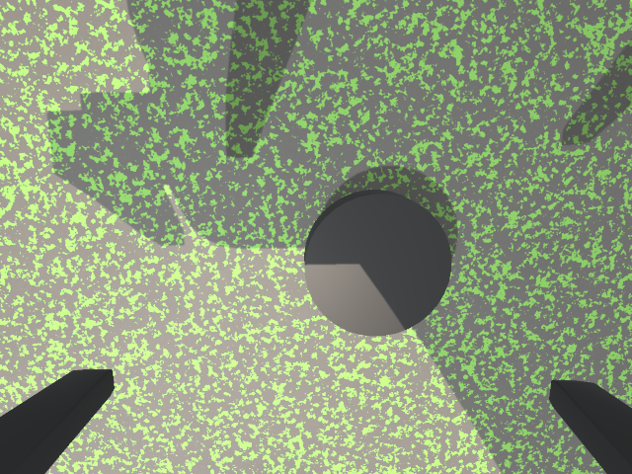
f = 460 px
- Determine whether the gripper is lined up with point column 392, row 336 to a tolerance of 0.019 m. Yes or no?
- no
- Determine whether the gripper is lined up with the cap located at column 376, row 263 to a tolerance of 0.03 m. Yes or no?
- yes
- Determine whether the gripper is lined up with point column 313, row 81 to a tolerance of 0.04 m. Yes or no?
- no
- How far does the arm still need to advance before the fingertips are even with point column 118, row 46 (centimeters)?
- 6.5 cm forward.
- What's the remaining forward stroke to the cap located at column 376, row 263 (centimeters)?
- 5.9 cm or so.
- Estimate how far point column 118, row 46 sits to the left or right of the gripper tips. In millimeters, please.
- Best guess: 65 mm left.
